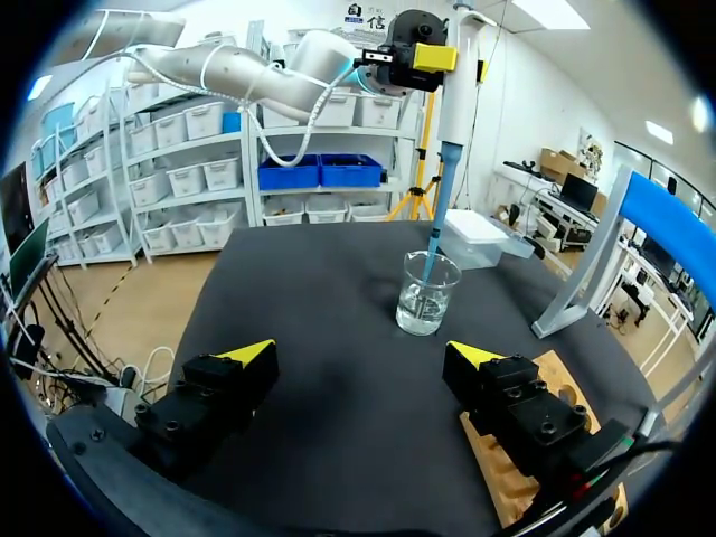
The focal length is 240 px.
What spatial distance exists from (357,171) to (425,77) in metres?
1.372

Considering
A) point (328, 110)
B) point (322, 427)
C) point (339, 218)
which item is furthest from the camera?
point (339, 218)

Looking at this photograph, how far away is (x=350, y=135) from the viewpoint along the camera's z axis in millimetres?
1886

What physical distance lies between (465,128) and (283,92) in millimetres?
310

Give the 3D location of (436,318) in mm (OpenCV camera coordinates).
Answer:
(84, 64, 254)

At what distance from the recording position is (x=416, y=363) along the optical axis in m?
0.235

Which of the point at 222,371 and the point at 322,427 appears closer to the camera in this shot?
the point at 222,371

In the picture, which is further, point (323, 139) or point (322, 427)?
point (323, 139)

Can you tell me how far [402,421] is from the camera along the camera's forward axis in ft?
0.586

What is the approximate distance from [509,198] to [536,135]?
1.066 m

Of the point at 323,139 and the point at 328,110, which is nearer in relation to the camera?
the point at 328,110

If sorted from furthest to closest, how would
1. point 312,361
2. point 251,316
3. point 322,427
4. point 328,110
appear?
point 328,110 > point 251,316 > point 312,361 > point 322,427

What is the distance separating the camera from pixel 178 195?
1356 mm

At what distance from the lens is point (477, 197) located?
244.9 cm

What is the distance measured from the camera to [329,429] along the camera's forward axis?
16.9 cm

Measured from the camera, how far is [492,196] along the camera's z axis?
2.283 metres

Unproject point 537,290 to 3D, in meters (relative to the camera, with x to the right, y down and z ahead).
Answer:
(0.324, 0.052, 0.348)

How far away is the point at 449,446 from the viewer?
6.01 inches

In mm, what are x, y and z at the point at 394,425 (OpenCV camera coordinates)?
(28, 147, 175)

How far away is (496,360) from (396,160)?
2.155m

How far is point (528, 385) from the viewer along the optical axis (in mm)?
61

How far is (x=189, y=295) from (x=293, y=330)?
150.8 cm

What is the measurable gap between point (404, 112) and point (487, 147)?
1122 millimetres
